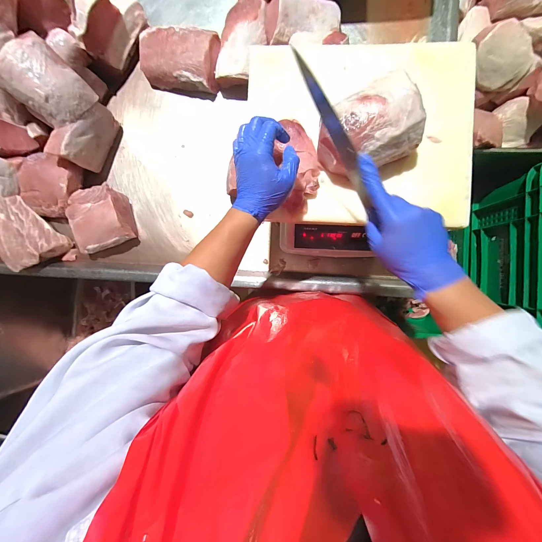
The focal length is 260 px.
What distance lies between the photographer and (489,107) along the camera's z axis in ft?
2.37

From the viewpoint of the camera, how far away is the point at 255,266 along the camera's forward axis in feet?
2.09

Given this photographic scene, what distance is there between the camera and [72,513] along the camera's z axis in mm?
146

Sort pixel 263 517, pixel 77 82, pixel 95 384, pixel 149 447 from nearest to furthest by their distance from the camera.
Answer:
pixel 263 517
pixel 149 447
pixel 95 384
pixel 77 82

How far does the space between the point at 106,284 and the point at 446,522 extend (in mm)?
1528

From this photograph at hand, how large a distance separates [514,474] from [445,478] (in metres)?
0.06

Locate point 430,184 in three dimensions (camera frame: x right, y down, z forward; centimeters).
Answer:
(25.5, -13.8, 41.4)

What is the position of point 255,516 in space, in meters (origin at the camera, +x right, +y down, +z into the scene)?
(-0.009, 0.143, 0.151)

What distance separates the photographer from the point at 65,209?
2.054 ft

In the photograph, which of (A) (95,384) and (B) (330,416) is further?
(A) (95,384)

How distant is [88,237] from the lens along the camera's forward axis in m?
0.63

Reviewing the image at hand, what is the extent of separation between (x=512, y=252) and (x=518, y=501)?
2.541 feet

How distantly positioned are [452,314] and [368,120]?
276 millimetres

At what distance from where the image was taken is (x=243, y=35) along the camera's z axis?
56.1 centimetres

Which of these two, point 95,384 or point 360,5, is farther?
point 360,5

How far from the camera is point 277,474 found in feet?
0.56

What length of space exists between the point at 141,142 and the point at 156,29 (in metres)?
0.24

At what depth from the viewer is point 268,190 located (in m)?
0.36

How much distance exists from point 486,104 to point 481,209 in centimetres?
29.9

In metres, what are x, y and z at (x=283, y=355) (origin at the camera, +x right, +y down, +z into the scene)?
(0.013, 0.088, 0.272)

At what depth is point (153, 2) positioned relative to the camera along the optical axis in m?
0.65

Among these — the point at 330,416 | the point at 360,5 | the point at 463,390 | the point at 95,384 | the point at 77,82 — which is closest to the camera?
the point at 330,416
